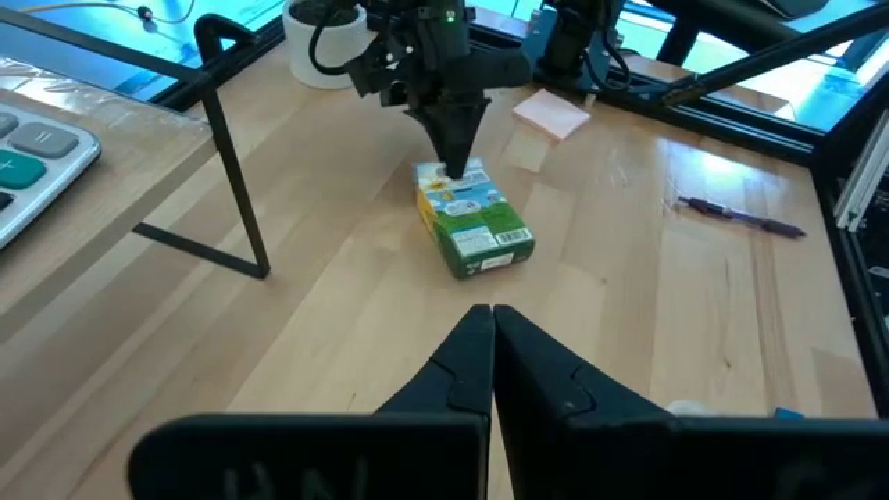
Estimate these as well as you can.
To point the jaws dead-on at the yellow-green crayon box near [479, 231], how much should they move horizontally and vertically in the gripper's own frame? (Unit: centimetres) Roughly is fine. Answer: Aligning the claw with the yellow-green crayon box near [479, 231] in the tool frame takes 2 cm right and 6 cm down.
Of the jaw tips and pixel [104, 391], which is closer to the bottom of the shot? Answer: Pixel [104, 391] is closer to the bottom edge than the jaw tips.
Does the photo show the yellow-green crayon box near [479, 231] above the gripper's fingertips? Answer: Yes.
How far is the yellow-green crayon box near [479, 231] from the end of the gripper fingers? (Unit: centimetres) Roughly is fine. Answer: Right now, the yellow-green crayon box is 29 cm from the gripper tips.
